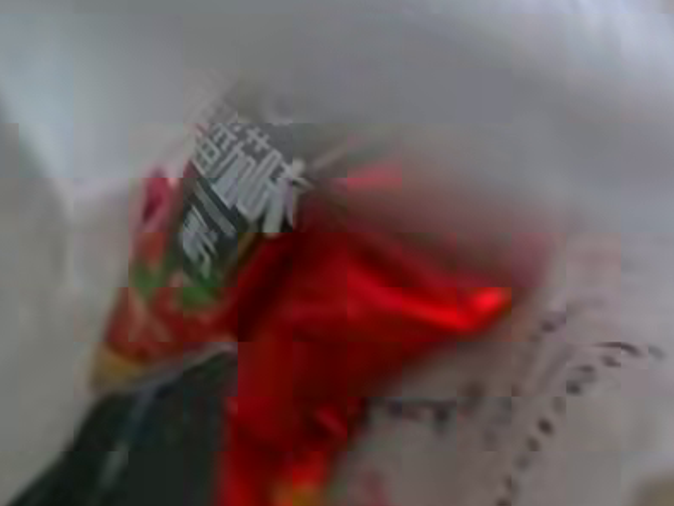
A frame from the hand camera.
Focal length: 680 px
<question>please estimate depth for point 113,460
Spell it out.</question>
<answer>three inches</answer>
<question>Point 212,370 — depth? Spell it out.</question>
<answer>four inches</answer>
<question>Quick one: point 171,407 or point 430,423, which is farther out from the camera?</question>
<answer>point 430,423</answer>
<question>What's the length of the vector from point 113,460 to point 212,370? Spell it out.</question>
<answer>one inch</answer>
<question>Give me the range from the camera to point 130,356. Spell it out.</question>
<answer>seven inches</answer>
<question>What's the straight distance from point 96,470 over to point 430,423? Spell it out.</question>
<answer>four inches</answer>
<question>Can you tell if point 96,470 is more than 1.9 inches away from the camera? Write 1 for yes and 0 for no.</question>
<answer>1</answer>
